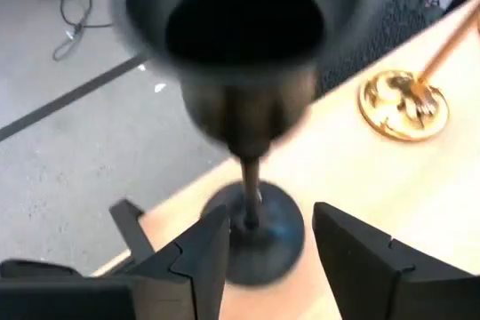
how far is the black candle stick holder at pixel (253, 227) off the gripper line vertically in the hand cam
[cm] A rough figure will do. Leave out the unit. Use signs: + is up.

-4

Along the approach direction, how far must the gripper still advance to reach the black candle stick holder at pixel (253, 227), in cm? A rough figure will do. Leave out the unit.

5

